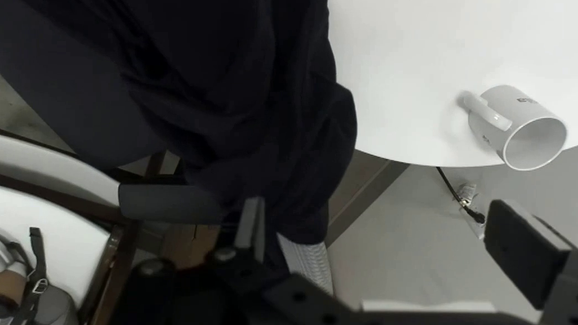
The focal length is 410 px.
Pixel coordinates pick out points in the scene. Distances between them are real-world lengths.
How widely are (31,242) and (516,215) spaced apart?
0.975 metres

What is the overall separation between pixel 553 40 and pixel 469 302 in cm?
64.3

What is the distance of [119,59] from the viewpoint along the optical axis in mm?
196

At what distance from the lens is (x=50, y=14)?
19.0cm

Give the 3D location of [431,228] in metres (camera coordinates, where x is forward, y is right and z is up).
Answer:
(1.120, 0.396, -0.184)

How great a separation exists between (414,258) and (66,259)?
87.1 cm

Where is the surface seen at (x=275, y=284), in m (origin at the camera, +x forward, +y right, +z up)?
(0.096, -0.003, -0.029)

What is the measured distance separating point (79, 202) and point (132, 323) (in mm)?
935

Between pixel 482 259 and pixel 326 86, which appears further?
pixel 482 259

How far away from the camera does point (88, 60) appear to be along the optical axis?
2.546ft

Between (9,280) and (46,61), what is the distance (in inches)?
19.07

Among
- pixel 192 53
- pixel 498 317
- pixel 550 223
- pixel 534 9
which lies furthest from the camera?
pixel 550 223

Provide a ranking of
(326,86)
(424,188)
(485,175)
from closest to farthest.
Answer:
(326,86) → (485,175) → (424,188)

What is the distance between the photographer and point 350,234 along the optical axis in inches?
55.87

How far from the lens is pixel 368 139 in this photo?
58.1cm

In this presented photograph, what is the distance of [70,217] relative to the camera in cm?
83.1

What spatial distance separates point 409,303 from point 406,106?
2.307 ft

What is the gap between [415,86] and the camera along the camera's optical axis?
539mm

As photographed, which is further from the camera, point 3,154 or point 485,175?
point 485,175

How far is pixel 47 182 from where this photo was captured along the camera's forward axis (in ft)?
3.060

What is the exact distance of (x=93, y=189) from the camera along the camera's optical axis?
944mm

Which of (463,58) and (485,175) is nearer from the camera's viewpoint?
(463,58)

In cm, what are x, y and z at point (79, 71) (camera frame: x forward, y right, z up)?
(79.2, -40.2, 17.5)
